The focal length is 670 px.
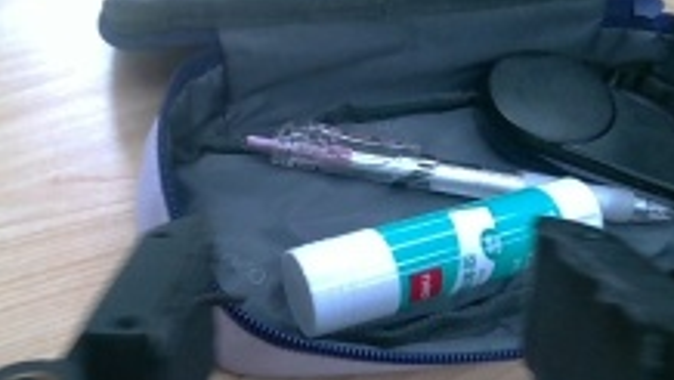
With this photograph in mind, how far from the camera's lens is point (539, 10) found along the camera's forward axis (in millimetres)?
255

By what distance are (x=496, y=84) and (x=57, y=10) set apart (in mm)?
193

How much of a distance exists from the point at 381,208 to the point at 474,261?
0.041 meters

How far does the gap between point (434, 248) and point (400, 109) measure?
7.5 cm

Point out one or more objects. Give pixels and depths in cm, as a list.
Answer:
- case [378, 16]: 23.3 cm
- pen [425, 168]: 23.5 cm
- glue stick [440, 254]: 19.3 cm

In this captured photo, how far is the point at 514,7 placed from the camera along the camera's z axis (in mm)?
250

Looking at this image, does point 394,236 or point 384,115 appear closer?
point 394,236

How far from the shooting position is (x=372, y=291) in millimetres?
184

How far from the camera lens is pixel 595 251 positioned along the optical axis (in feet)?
0.307

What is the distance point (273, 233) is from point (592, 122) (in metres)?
0.120

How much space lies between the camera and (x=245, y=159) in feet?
0.757

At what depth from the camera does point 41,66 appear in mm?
272

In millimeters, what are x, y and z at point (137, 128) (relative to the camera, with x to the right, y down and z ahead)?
(-75, -23, 253)

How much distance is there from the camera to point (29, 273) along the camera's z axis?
203 mm

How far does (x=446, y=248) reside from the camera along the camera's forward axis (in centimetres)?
19.5

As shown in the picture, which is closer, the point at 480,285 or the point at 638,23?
the point at 480,285

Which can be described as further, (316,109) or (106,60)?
(106,60)

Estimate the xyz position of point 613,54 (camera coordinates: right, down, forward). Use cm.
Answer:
(10.9, -5.3, 27.7)
